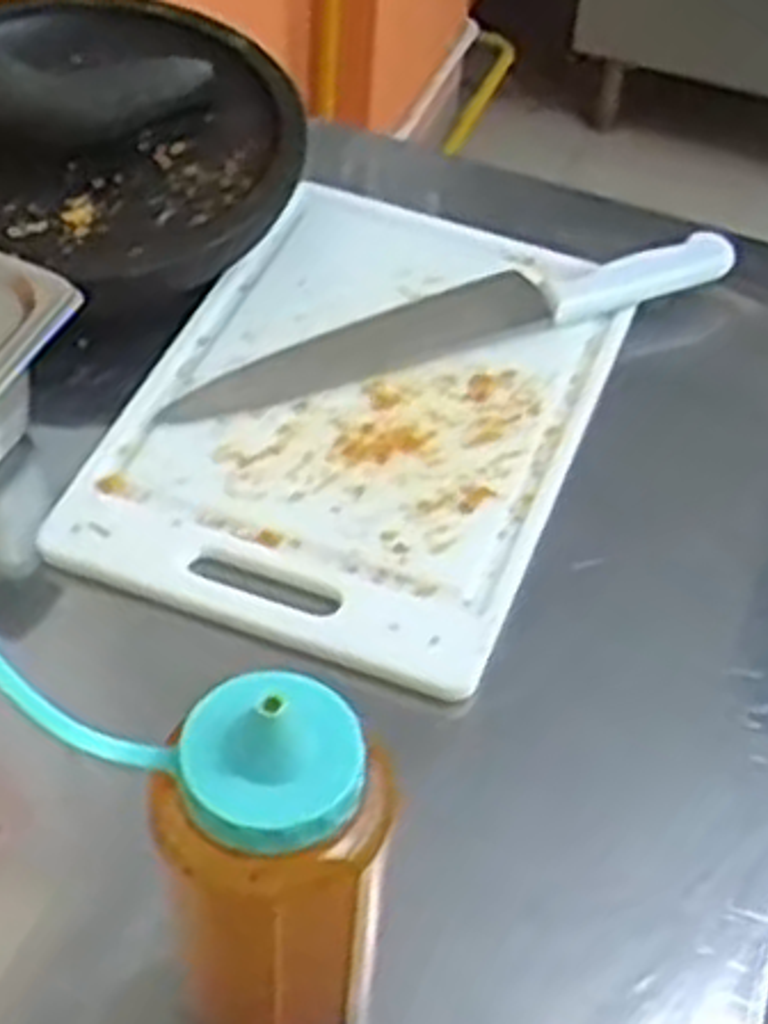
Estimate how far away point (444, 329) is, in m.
0.887
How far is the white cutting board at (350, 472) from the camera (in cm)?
86.9
